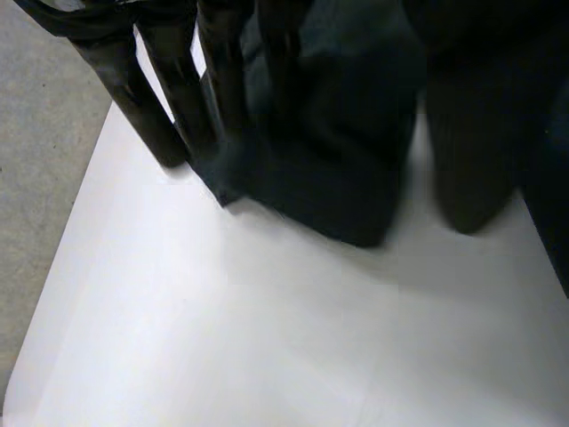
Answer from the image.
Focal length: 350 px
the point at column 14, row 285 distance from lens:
509 millimetres
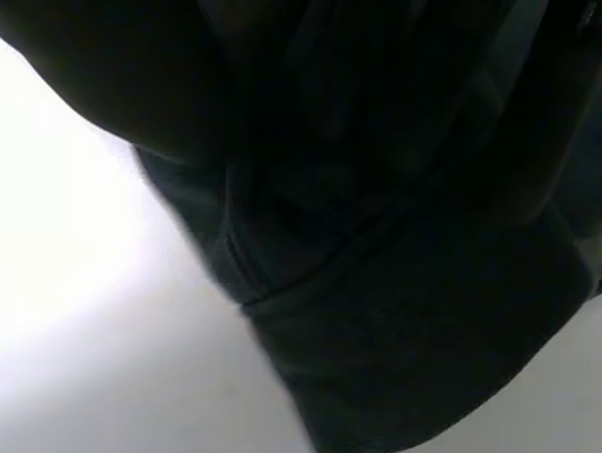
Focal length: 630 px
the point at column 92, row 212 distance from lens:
225 millimetres
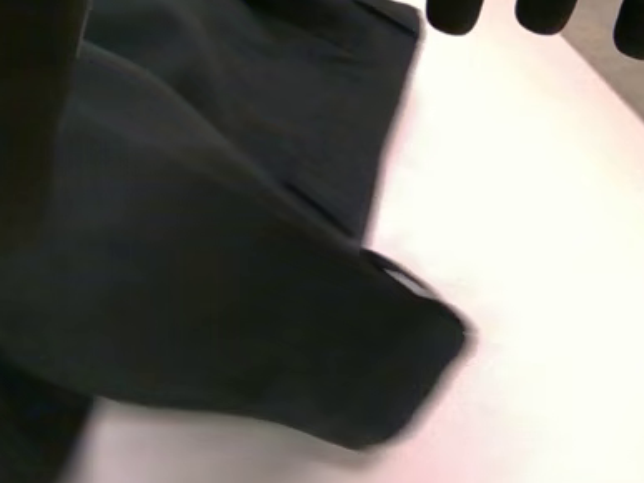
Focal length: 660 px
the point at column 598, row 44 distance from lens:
718 millimetres
